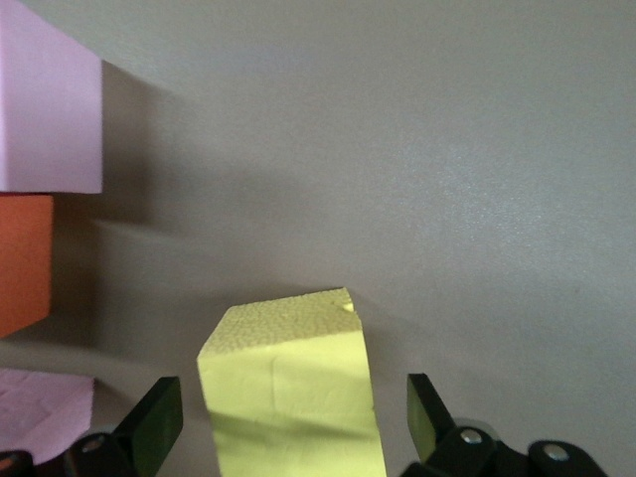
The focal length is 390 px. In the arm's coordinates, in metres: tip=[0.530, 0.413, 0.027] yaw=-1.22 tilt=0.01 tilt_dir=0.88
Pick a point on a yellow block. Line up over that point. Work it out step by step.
Yellow block: pixel (288, 389)
Spot straight below the gripper: (294, 380)
Offset right in the picture ≈ 0.001 m
Offset up in the picture ≈ 0.010 m, after correcting for the viewing angle (in raw pixels, the point is below the landing spot)
Picture right, in the arm's axes = (cos(yaw), sin(yaw)) = (cos(-1.22), sin(-1.22)) = (0.344, -0.939)
Picture up, in the arm's axes = (-sin(yaw), cos(yaw)) = (0.939, 0.344)
Move = offset right * picture right + offset up * picture up = 0.001 * (0.344, -0.939) + 0.010 * (0.939, 0.344) = (0.010, 0.003) m
Target = tip + move = (0.530, 0.413) + (0.010, 0.003) = (0.540, 0.416) m
Length of the move = sqrt(0.010^2 + 0.003^2) = 0.010 m
Lined up to begin with (within 0.02 m)? 0.010 < 0.02, so yes
